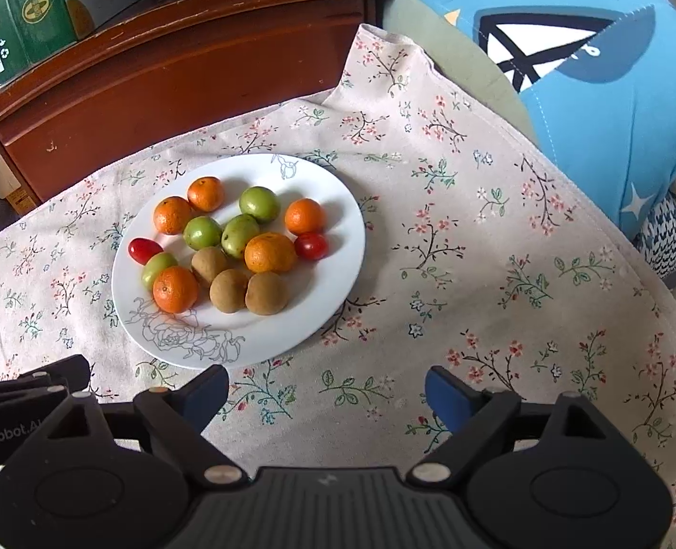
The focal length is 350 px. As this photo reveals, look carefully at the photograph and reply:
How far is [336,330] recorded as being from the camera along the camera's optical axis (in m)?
0.230

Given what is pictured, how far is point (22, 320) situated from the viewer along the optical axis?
0.796 ft

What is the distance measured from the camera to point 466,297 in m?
0.237

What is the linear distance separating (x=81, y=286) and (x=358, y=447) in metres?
0.269

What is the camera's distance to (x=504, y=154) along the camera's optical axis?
0.226 metres

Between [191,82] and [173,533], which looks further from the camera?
[191,82]

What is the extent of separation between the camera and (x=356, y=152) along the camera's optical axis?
1.081 feet

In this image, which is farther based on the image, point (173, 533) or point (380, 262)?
point (380, 262)

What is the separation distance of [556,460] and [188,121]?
415 millimetres

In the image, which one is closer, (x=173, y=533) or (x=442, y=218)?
(x=173, y=533)

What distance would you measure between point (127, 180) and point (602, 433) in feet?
1.363

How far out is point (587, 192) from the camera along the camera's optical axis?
17.2cm

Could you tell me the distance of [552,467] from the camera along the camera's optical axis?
0.169 feet

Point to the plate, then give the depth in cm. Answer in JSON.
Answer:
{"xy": [331, 295], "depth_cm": 23.3}

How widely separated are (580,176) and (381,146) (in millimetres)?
205

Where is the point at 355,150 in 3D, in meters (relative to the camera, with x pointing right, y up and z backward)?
(0.018, 0.123, -0.336)

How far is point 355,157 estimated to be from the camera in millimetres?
318

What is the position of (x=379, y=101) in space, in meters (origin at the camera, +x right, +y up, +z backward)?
(0.046, 0.189, -0.354)
